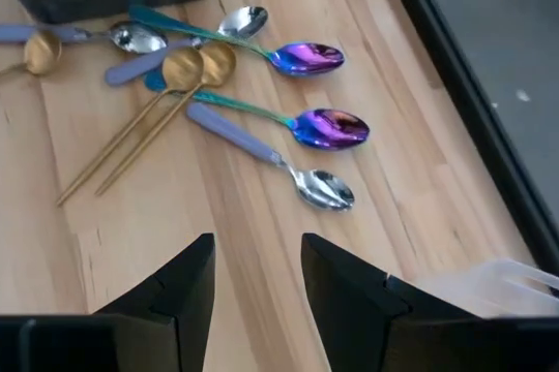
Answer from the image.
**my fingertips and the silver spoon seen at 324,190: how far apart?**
196 mm

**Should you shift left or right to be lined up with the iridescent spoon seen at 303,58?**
right

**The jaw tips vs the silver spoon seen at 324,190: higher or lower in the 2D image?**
lower

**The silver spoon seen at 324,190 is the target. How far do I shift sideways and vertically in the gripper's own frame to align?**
right 69 mm, down 49 mm

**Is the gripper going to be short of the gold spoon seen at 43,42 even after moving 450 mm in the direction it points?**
nope

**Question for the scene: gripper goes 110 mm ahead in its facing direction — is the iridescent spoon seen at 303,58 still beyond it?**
yep

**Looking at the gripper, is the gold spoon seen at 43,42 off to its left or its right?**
left

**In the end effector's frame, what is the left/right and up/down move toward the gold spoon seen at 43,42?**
left 174 mm, up 72 mm

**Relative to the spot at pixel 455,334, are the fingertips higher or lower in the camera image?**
higher

